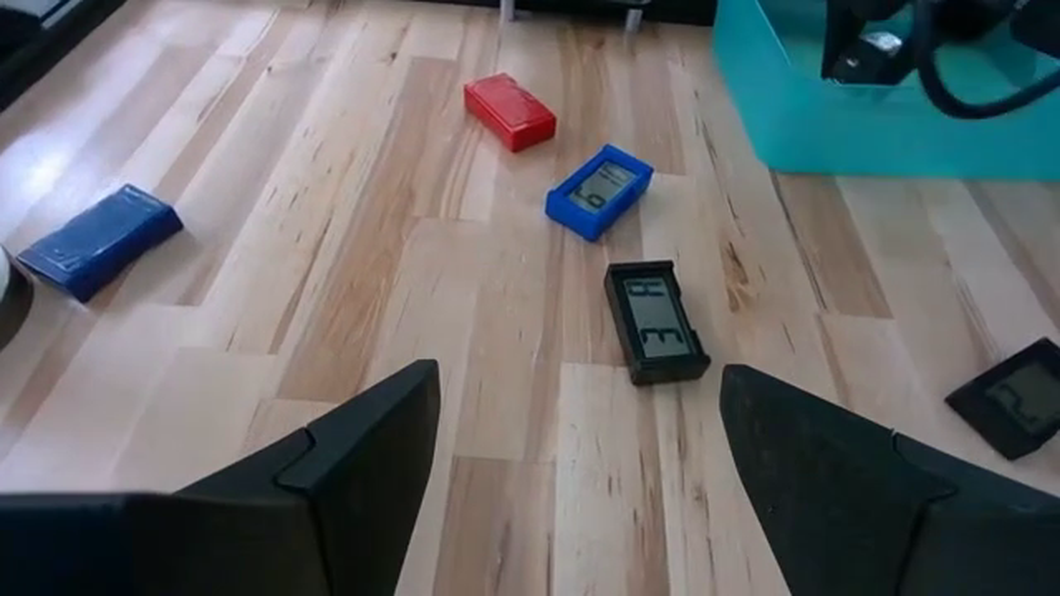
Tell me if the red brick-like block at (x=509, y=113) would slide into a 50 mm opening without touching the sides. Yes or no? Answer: yes
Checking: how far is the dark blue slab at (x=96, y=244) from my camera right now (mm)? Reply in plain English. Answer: Looking through the camera, the dark blue slab at (x=96, y=244) is about 261 mm away.
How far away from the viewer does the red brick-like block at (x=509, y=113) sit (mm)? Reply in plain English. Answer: In this image, the depth of the red brick-like block at (x=509, y=113) is roughly 345 mm.
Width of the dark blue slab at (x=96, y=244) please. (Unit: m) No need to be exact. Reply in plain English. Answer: The width of the dark blue slab at (x=96, y=244) is 0.04 m.
